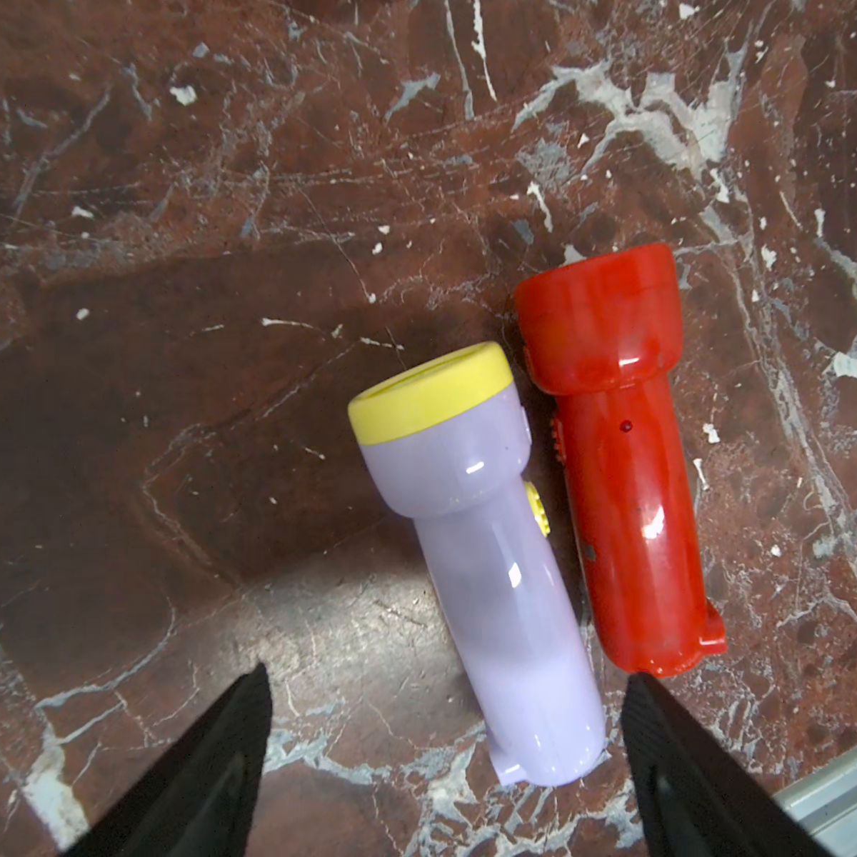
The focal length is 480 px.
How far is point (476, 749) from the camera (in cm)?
16.9
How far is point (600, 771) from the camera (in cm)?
18.1
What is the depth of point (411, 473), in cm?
12.0
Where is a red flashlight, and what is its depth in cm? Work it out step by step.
Location: (602, 308)
Edge pixels: (591, 259), (672, 674)
Size in the image = √((672 - 591)² + (674 - 259)²) = 423 px
Physical size ≈ 11.9 cm
Distance = focal length × physical size / size in the image = 480 × 11.9 / 423 = 13.5 cm
